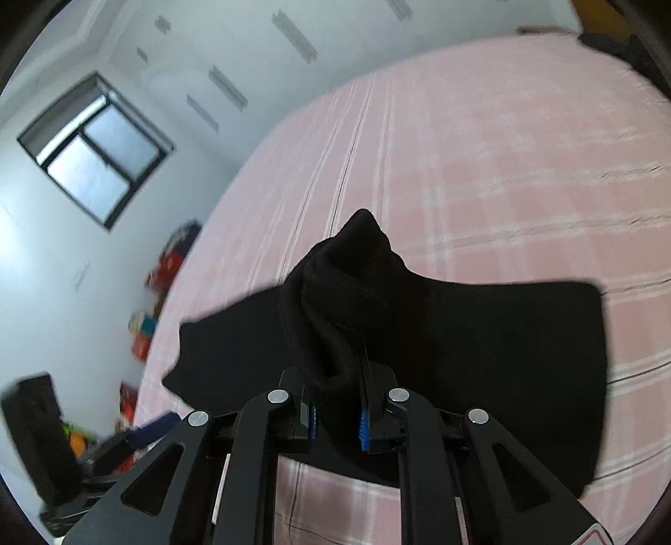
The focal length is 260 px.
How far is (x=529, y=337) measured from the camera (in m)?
0.18

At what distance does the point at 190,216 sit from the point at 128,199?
73.8 centimetres

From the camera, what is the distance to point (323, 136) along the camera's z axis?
2.394 ft

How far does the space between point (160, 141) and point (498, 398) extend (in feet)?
10.60

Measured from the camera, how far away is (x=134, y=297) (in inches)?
75.39

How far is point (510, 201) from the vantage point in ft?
0.88

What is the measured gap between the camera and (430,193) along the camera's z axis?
1.164 ft

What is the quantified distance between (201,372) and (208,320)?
12.1 cm

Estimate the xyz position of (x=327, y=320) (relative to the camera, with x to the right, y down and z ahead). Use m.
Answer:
(-0.004, 0.018, 0.112)

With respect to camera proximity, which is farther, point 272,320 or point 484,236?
point 272,320

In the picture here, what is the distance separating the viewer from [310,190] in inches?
22.16

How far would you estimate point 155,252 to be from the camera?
2125 mm

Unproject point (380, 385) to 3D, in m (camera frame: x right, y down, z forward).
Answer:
(0.016, 0.040, 0.090)

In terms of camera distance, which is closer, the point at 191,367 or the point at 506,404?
the point at 506,404

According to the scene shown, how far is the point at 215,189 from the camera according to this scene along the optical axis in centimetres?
268.0

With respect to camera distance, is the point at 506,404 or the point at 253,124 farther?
the point at 253,124

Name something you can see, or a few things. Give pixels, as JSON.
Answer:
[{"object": "window", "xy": [97, 151]}]

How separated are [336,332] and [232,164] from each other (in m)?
3.09
